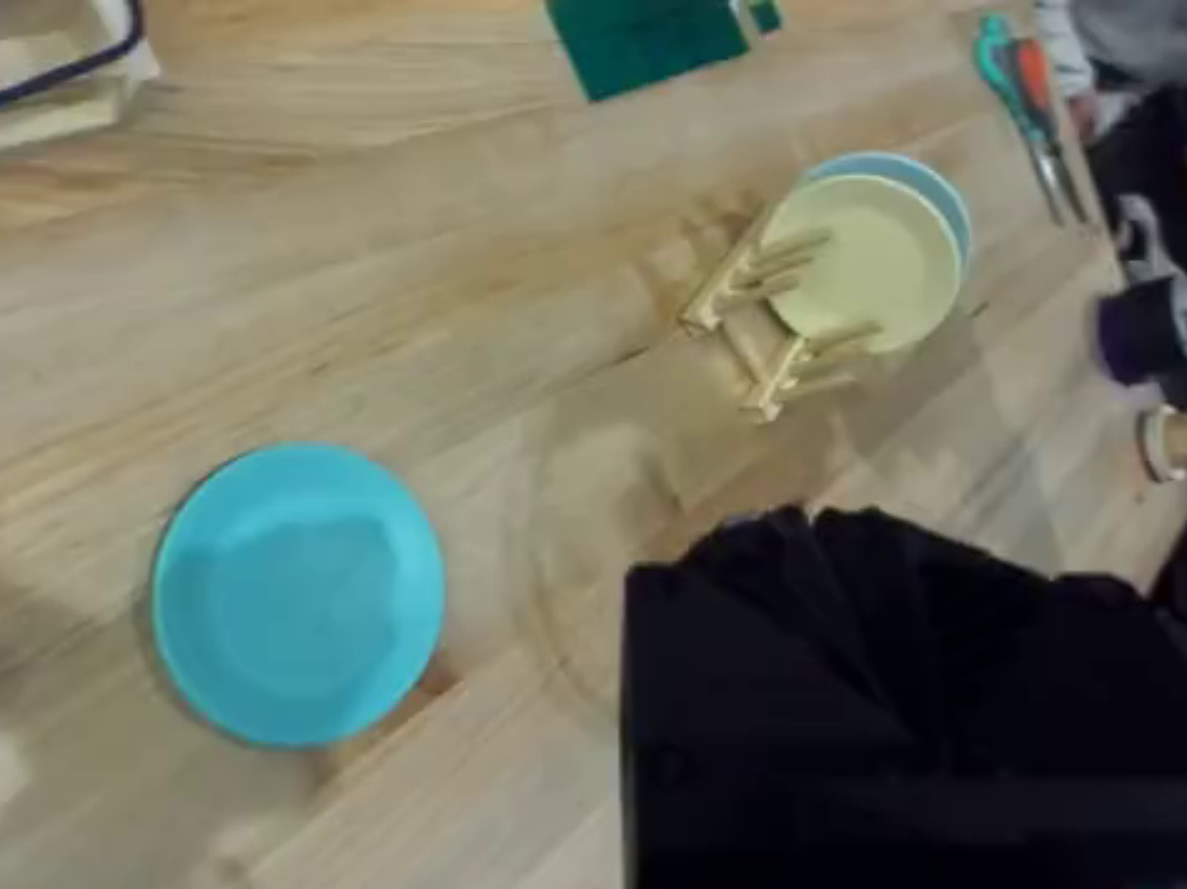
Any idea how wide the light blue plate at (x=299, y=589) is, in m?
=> 0.112 m or so.
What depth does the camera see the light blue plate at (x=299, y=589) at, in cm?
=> 35.5 cm, roughly.
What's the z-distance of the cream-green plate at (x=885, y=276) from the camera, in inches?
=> Close to 20.6 in.
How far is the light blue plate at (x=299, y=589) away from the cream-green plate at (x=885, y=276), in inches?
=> Approximately 14.2 in.
